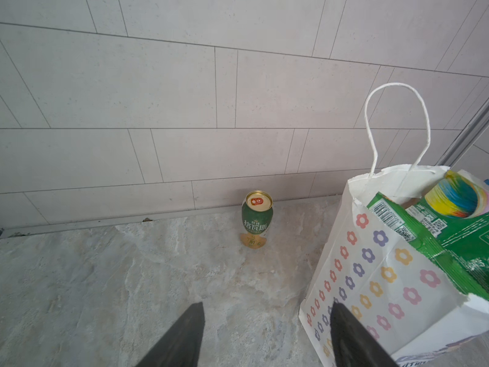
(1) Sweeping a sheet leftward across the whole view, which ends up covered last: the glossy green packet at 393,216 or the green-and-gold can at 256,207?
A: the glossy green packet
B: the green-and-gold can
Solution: B: the green-and-gold can
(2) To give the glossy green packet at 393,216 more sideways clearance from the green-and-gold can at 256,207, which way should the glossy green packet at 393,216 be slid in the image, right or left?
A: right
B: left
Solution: A: right
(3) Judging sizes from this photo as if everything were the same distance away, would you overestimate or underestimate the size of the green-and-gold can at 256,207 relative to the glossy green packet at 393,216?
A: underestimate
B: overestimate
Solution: A: underestimate
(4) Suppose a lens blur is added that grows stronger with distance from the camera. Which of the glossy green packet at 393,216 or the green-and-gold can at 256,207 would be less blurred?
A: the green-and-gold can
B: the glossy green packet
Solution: B: the glossy green packet
